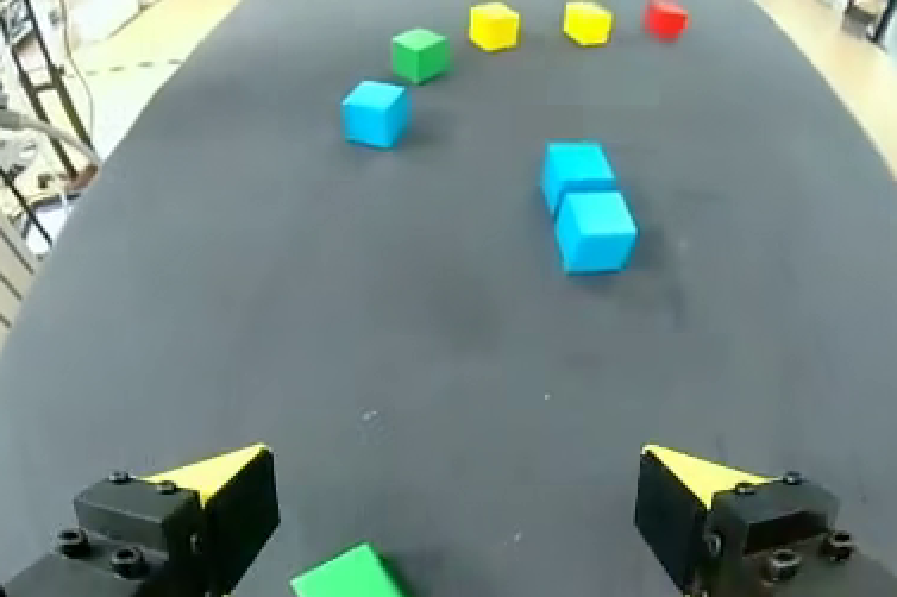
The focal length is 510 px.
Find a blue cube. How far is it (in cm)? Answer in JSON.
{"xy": [593, 224], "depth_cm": 23.6}
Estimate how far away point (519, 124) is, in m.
0.328
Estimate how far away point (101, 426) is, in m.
0.183
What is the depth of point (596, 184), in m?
0.258
